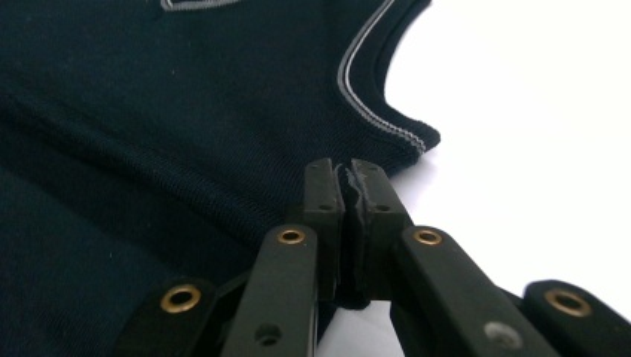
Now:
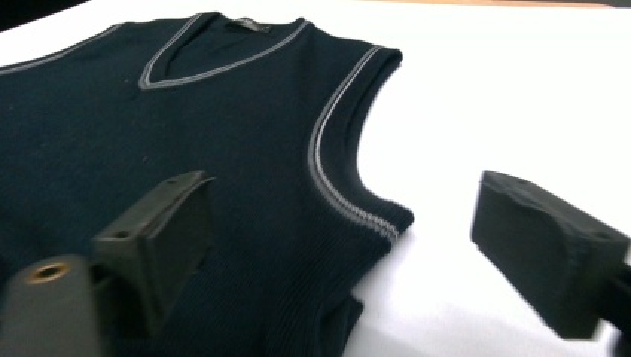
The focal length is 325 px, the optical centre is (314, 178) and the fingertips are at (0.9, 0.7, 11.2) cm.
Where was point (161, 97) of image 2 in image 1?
[185, 19]
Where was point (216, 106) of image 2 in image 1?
[240, 35]
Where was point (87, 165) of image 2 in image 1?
[116, 78]
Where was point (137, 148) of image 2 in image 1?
[164, 63]
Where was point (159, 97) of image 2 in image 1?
[183, 19]
